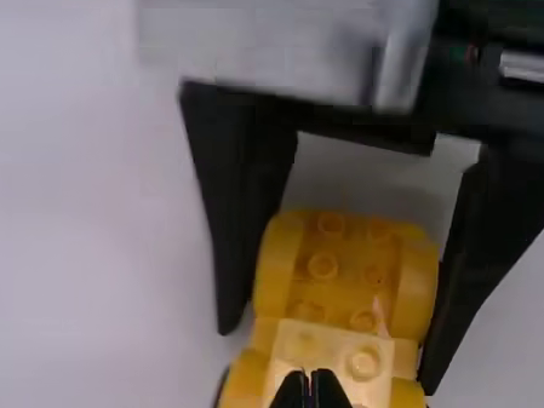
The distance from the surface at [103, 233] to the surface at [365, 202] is 4.0 inches.
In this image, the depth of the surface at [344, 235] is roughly 6.0 inches.
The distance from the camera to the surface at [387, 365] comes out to 4.7 inches.
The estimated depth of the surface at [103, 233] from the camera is 7.3 inches.
